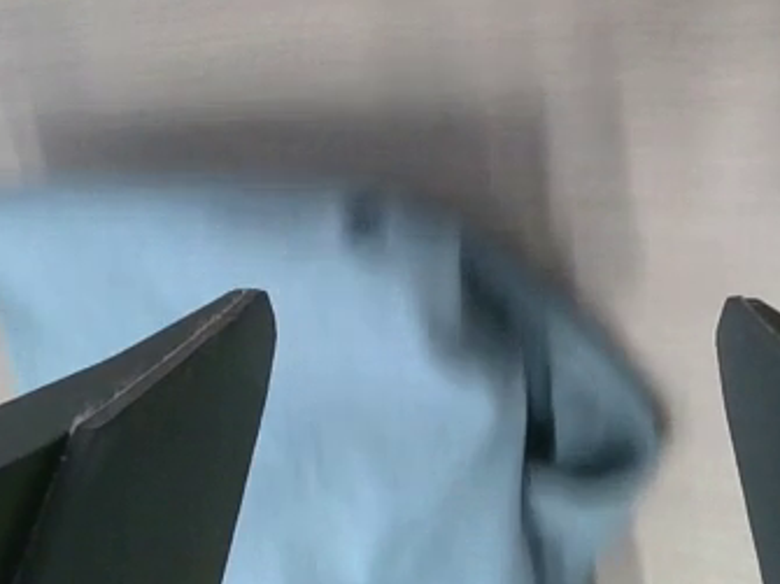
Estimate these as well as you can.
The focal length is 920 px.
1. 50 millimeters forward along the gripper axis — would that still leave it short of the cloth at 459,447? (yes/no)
no
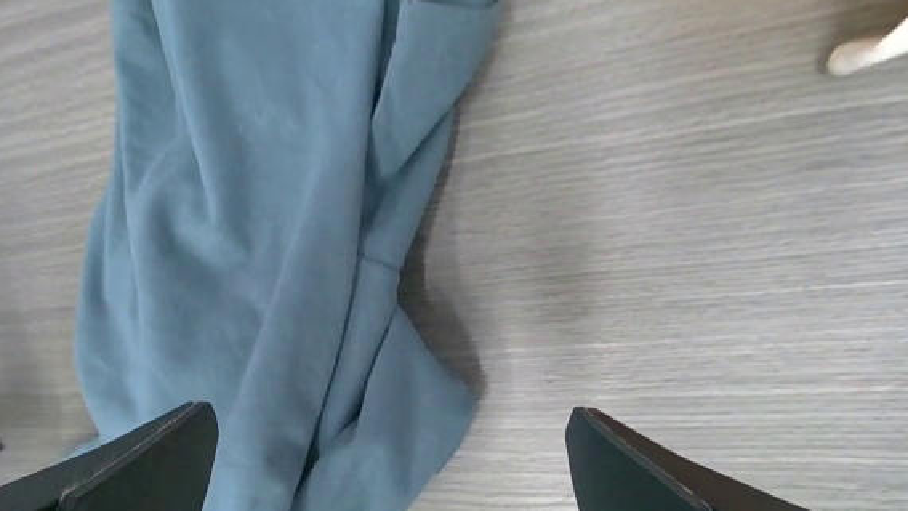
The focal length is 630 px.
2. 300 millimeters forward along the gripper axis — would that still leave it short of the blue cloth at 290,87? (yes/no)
no
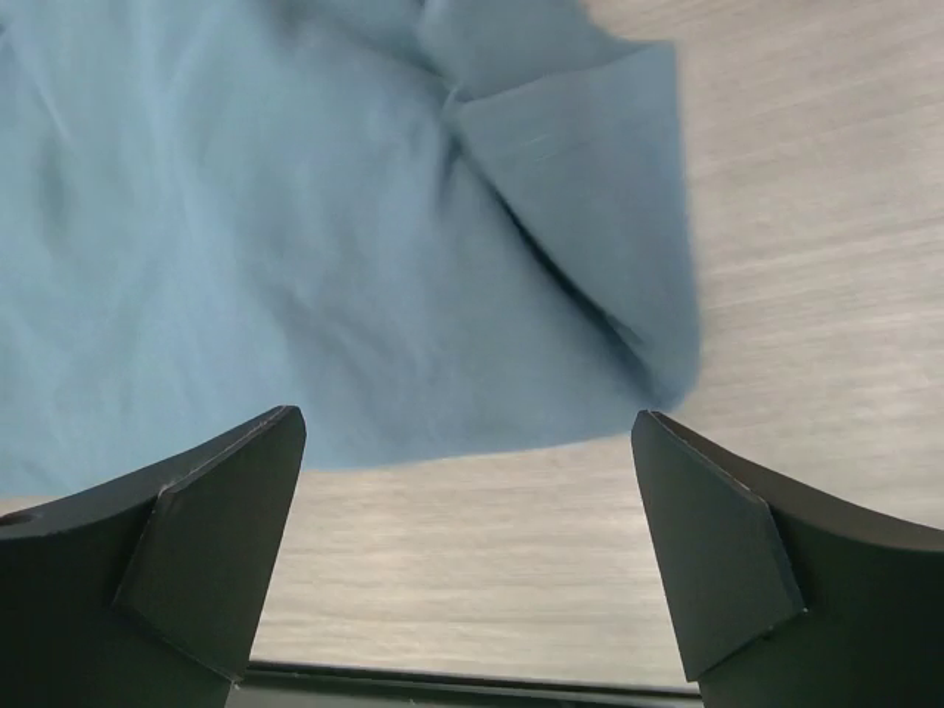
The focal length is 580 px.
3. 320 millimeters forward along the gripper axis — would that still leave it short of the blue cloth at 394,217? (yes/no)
no
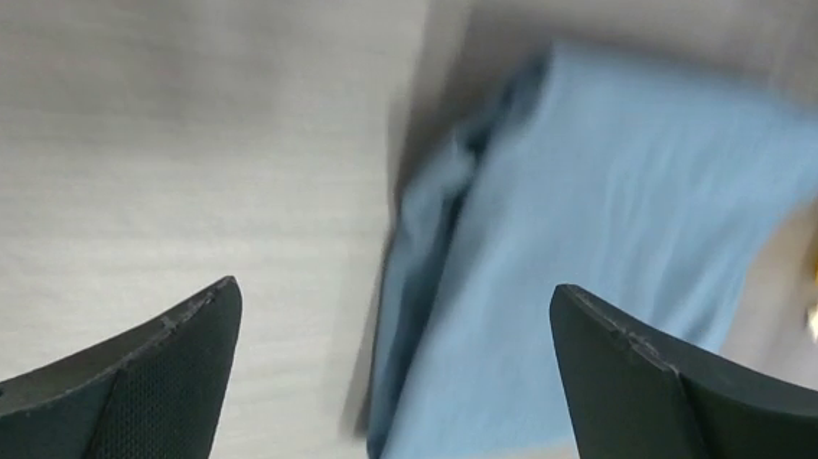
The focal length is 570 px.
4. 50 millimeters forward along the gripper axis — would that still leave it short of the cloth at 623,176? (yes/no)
yes
